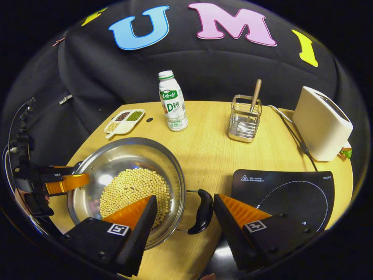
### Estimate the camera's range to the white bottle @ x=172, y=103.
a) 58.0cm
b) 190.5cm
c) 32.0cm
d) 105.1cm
c) 32.0cm

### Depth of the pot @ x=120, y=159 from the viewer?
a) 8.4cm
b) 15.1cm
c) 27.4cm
c) 27.4cm

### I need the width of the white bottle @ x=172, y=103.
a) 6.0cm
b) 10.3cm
a) 6.0cm

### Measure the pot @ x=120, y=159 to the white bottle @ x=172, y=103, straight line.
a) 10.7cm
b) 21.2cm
b) 21.2cm

